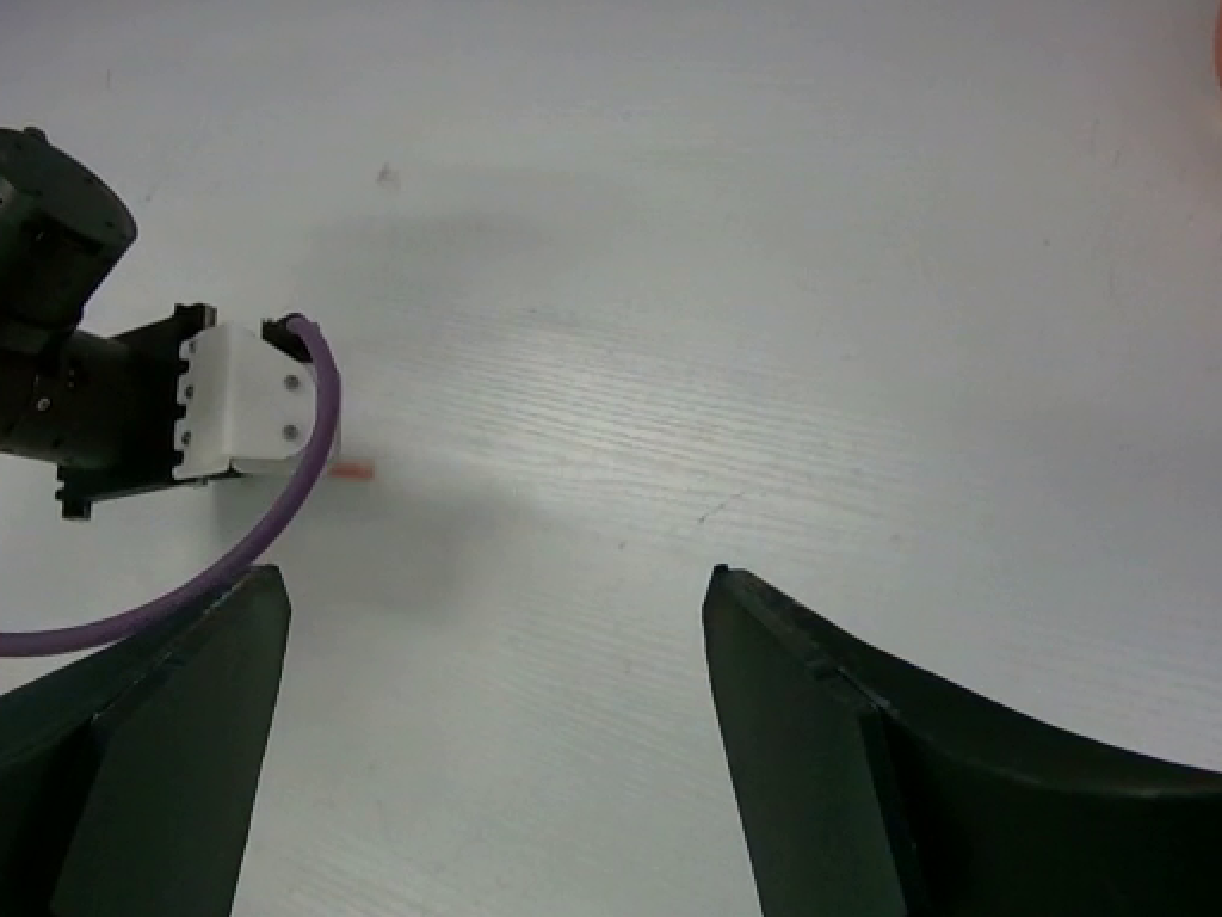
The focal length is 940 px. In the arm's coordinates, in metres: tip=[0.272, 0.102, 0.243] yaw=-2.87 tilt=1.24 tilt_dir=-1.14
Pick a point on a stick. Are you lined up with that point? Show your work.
Stick: at (356, 469)
Going straight down, the gripper lands at: (770, 710)
Offset right in the image ≈ -0.191 m
Offset up in the image ≈ 0.125 m
Image right, in the arm's axes = (cos(yaw), sin(yaw)) = (cos(-2.87), sin(-2.87)) = (-0.963, -0.268)
Image up, in the arm's axes = (-sin(yaw), cos(yaw)) = (0.268, -0.963)
Move = offset right × image right + offset up × image up = -0.191 × (-0.963, -0.268) + 0.125 × (0.268, -0.963) = (0.217, -0.069) m
New position = tip + move = (0.272, 0.102) + (0.217, -0.069) = (0.489, 0.033) m
Length of the move = √(0.217² + (-0.069)²) = 0.228 m
Lined up (within 0.02 m)? 0.228 ≥ 0.02, so no
